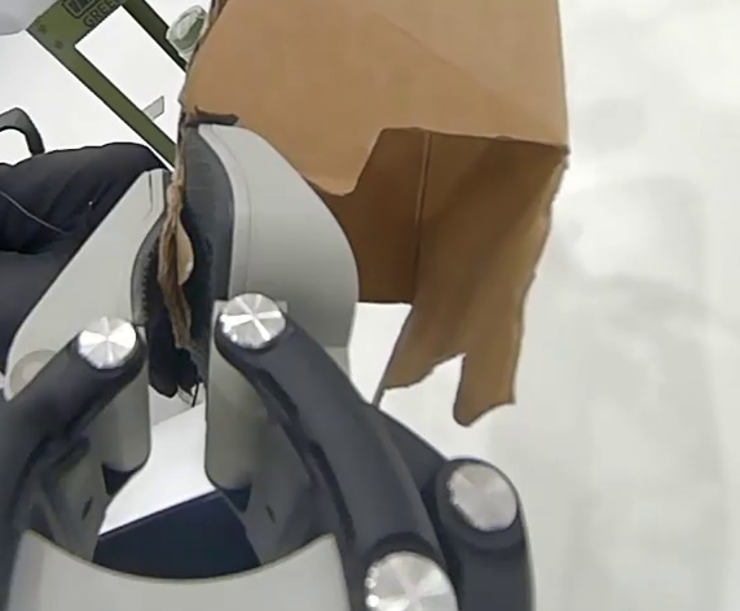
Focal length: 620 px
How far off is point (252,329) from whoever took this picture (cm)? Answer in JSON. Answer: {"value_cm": 8.5}
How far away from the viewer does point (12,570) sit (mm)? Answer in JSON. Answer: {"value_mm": 60}
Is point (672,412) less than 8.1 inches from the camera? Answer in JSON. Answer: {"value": false}
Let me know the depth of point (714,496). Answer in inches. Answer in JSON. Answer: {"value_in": 11.7}
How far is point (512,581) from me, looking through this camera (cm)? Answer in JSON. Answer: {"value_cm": 7.6}
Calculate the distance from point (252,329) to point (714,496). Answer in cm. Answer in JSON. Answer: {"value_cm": 26.7}
